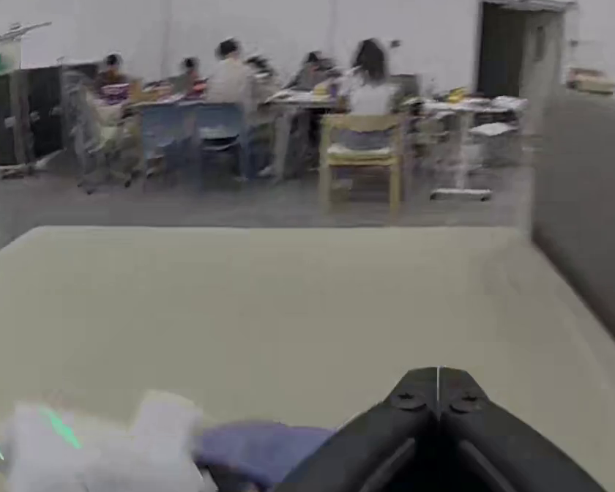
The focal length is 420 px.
Estimate the distance between the camera and the spot at (427, 28). Round it. Write numbers in words.
Answer:
five hundred eleven centimetres
For the spot at (266, 135) and the spot at (375, 116), whose distance to the camera is larger?
Answer:
the spot at (266, 135)
how about the spot at (342, 291), is it farther than 200 centimetres from the camera
Yes or no?
Answer:
no
Calculate the distance from the spot at (427, 28) to the spot at (266, 135). Round it. Write numbers in words.
Answer:
three hundred sixteen centimetres
Which sits in front relative to the camera, the spot at (391, 222) or the spot at (188, 77)?
Answer:
the spot at (391, 222)
